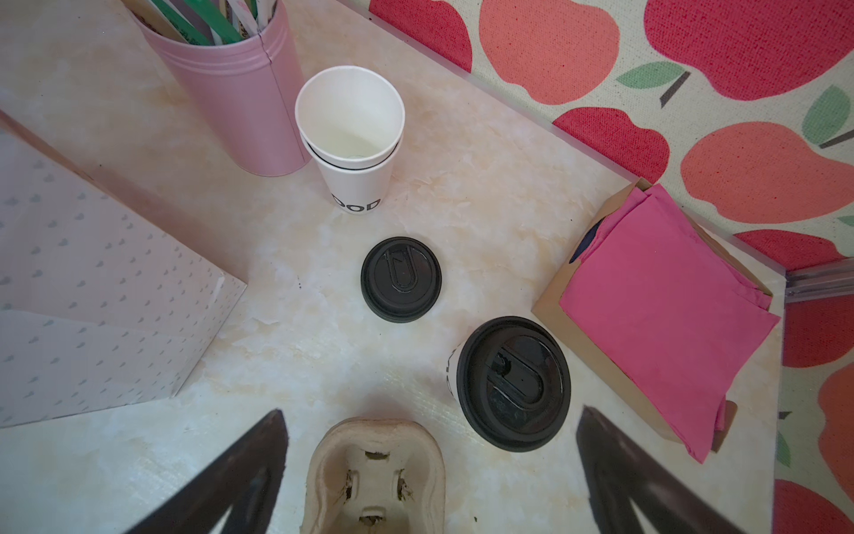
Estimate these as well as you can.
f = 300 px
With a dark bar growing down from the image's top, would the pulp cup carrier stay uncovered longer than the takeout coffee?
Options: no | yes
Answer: yes
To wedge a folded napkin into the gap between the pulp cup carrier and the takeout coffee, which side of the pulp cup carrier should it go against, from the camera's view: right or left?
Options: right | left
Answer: right
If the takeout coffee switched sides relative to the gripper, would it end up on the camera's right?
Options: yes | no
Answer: no
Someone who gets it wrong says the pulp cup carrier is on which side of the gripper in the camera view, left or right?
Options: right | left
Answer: right
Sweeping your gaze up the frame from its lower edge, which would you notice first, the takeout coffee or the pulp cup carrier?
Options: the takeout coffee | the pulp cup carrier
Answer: the pulp cup carrier
